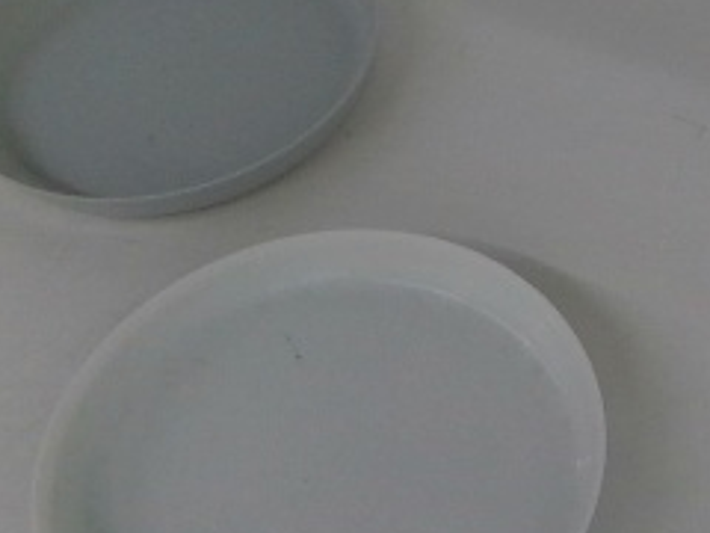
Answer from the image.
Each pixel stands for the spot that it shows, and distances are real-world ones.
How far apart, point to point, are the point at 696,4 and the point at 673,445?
about 21.8cm
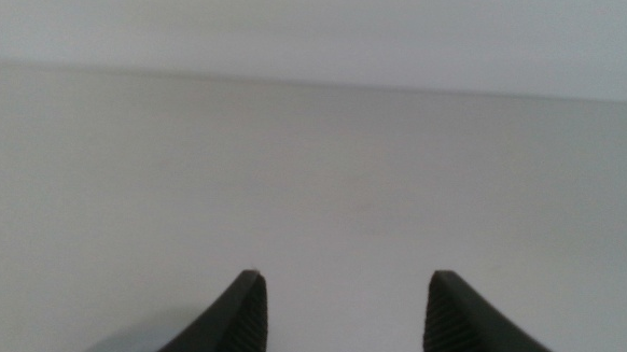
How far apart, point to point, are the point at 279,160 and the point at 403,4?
about 21.3cm
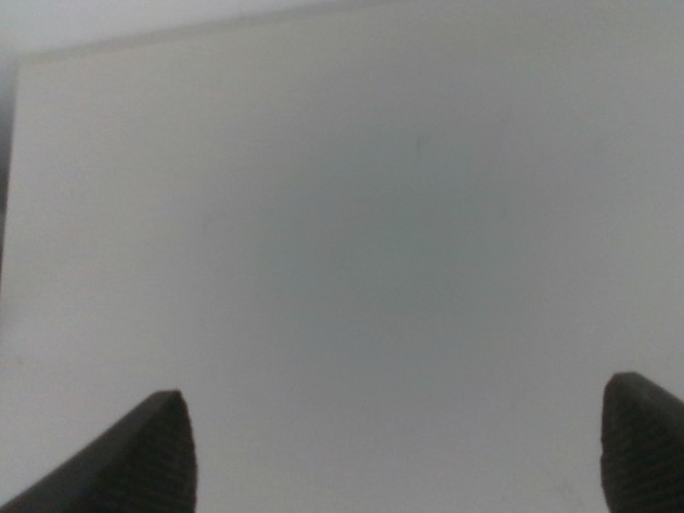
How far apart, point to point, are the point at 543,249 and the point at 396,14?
about 20.9cm
